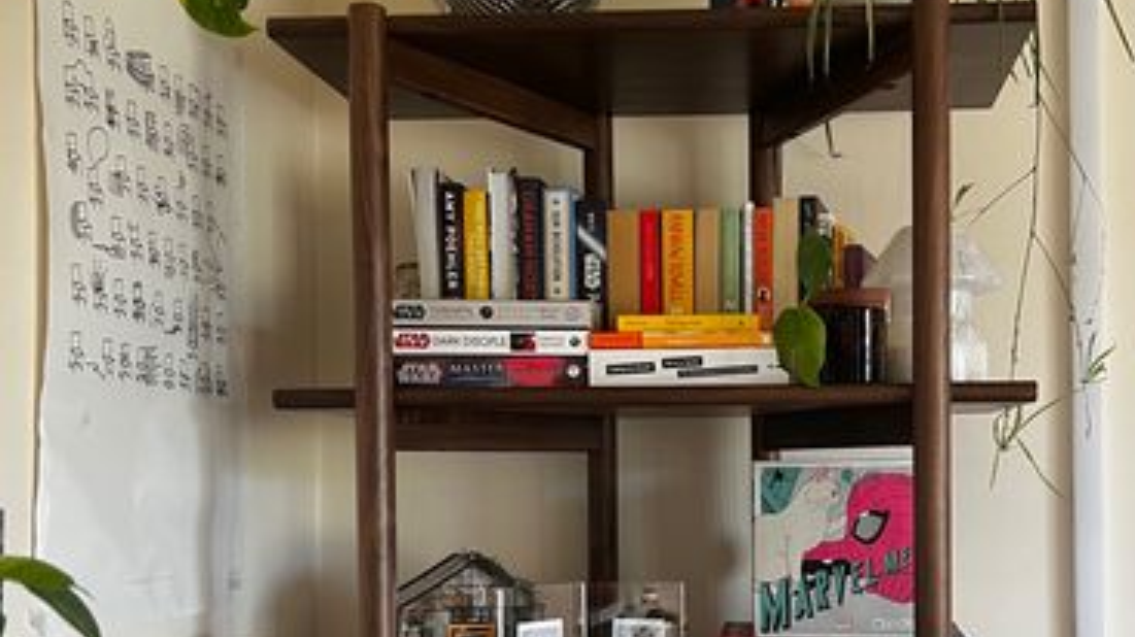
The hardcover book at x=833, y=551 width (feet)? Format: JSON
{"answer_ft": 0.6}
